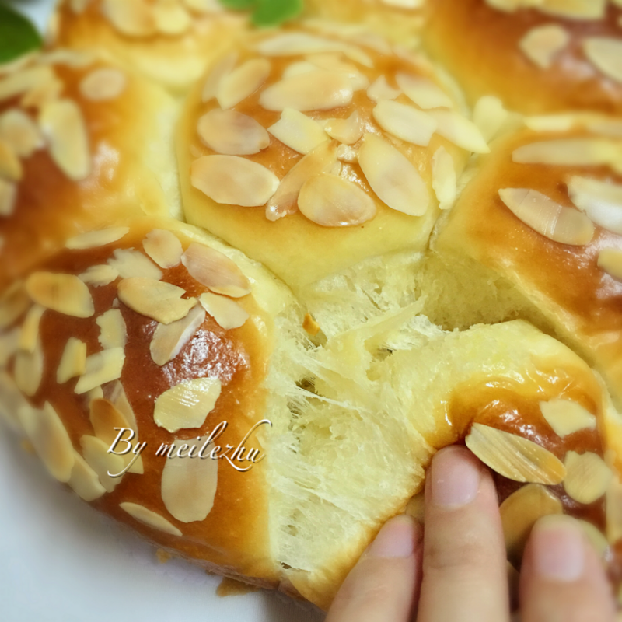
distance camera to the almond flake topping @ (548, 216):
17 cm
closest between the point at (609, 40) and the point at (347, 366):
the point at (347, 366)
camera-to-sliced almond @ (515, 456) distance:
15 cm
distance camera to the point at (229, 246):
18 cm
